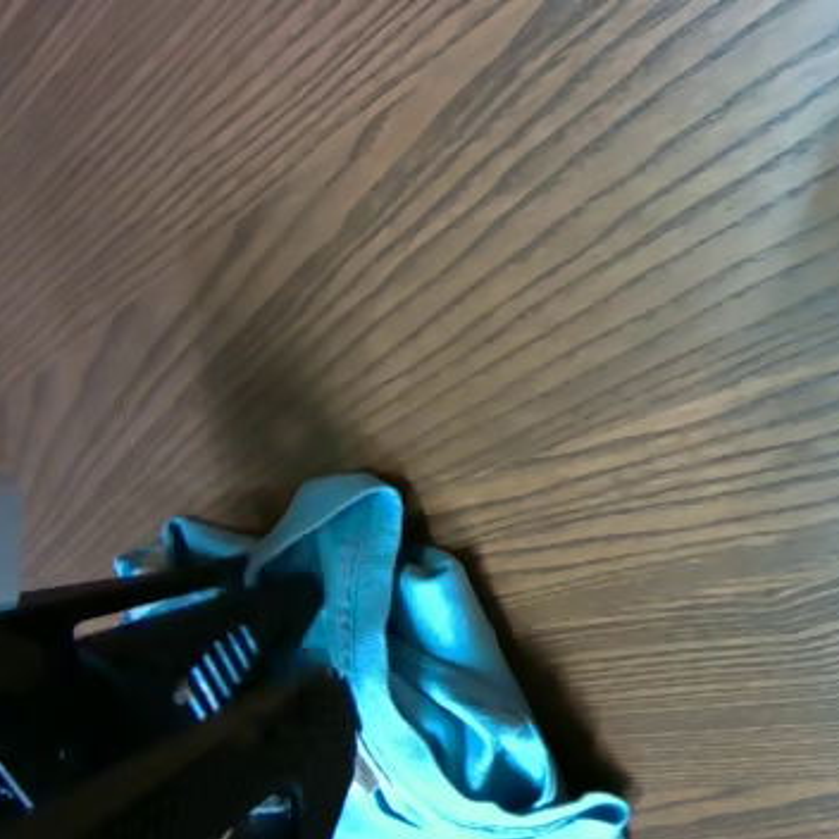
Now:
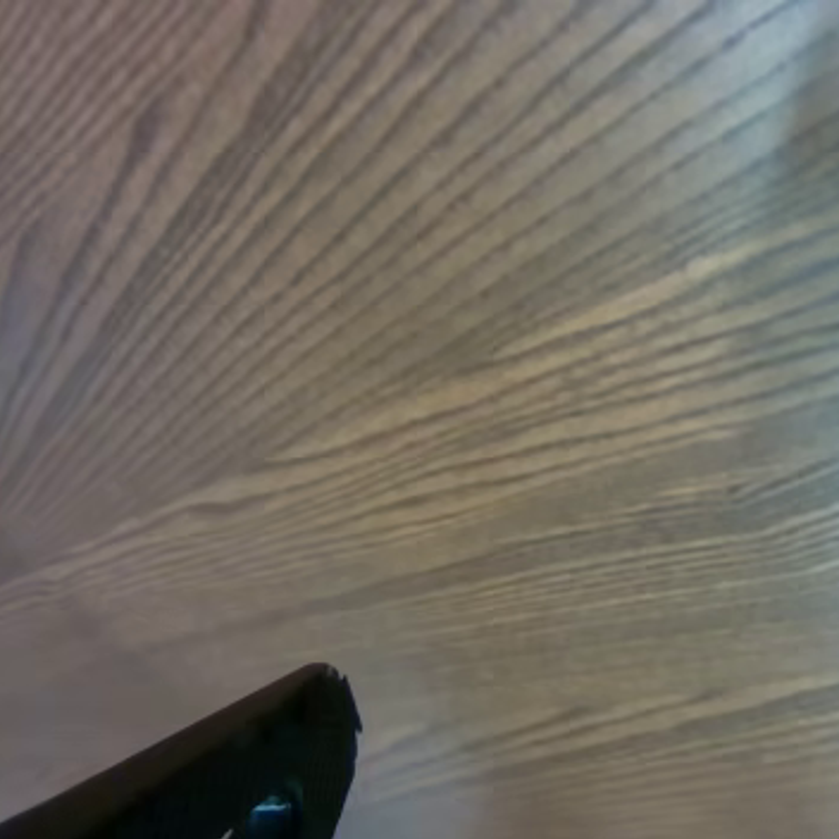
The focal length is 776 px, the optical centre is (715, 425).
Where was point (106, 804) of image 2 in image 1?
on the gripper
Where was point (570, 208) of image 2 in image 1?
[634, 325]
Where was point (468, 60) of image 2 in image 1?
[551, 191]
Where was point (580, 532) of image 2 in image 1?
[617, 623]
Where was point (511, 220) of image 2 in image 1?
[577, 332]
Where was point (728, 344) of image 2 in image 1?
[774, 457]
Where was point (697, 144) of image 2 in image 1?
[757, 277]
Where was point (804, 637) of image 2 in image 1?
[832, 740]
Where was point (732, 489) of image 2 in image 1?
[770, 592]
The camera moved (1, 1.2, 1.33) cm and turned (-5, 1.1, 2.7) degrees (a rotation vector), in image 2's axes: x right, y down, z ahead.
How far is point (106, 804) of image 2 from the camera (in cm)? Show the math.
Same point in image 1: it moves with the camera, so can't triangulate
Estimated depth ≈ 6.0 cm
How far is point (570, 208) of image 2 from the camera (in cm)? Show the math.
Same point in image 1: (634, 325)
Lens distortion: small
Corrected for the turn = (634, 325) rotated by (5, -1.1, -2.7) degrees = (611, 259)
Disparity in y = 259 - 208 = 51 px
Pixels from centre = 259 - 425 = -166 px
Depth = (focal length · move down - pixels from centre · move ahead) / disparity = (776 · 1.2 - (-166) · 1.33) / 51 = (931.2 - (-220.78)) / 51 = 1151.98 / 51 = 22.6 cm
